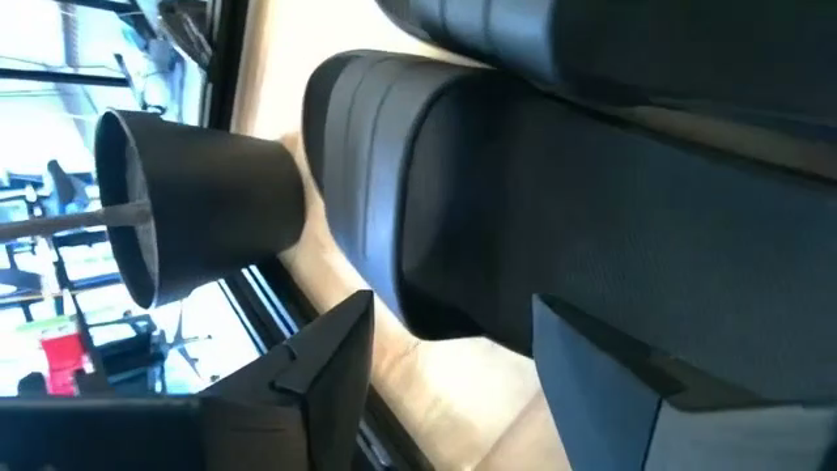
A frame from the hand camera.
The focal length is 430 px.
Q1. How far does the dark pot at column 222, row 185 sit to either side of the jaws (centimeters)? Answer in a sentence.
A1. The off-center distance of the dark pot at column 222, row 185 from the gripper centerline is 11.3 centimeters to the left.

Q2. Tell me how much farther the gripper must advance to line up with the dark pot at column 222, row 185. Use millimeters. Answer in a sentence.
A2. The remaining forward travel before the fingers are even with the dark pot at column 222, row 185 is 117 millimeters.

